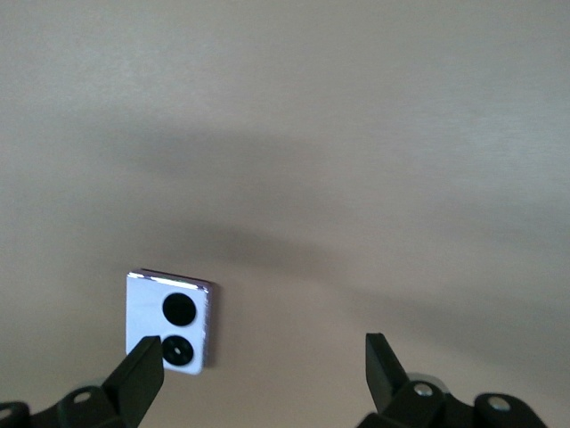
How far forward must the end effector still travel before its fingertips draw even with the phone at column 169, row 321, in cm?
12.8
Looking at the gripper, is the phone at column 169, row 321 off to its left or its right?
left
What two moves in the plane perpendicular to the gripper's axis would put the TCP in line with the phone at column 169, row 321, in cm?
8.9 to the left and 4.6 down
